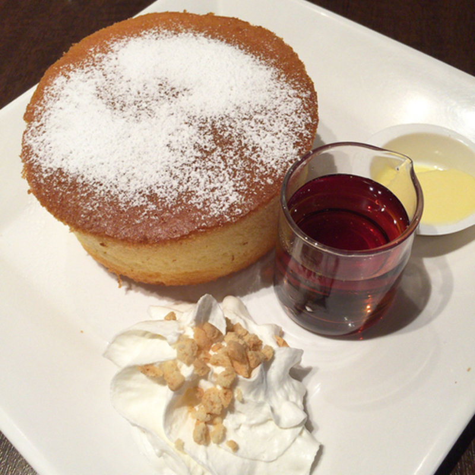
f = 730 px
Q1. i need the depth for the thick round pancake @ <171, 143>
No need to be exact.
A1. 0.26 m

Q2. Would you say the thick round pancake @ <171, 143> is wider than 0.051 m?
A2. Yes

